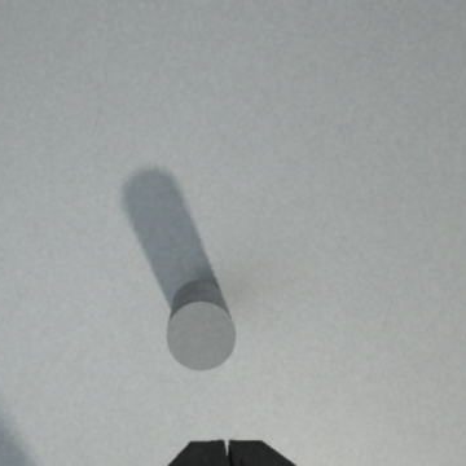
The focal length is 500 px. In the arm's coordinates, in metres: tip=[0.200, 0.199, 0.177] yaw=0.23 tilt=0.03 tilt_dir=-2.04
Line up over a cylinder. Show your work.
Cylinder: pixel (199, 326)
Spot straight below the gripper: (204, 316)
Offset right in the image ≈ -0.002 m
Offset up in the image ≈ -0.005 m
Image right, in the arm's axes = (cos(yaw), sin(yaw)) = (cos(0.23), sin(0.23)) = (0.974, 0.228)
Image up, in the arm's axes = (-sin(yaw), cos(yaw)) = (-0.228, 0.974)
Move = offset right * image right + offset up * image up = -0.002 * (0.974, 0.228) + (-0.005) * (-0.228, 0.974) = (-0.001, -0.005) m
New position = tip + move = (0.200, 0.199) + (-0.001, -0.005) = (0.199, 0.194) m
Length of the move = sqrt((-0.001)^2 + (-0.005)^2) = 0.005 m
Already lined up (within 0.02 m)? 0.005 < 0.02, so yes
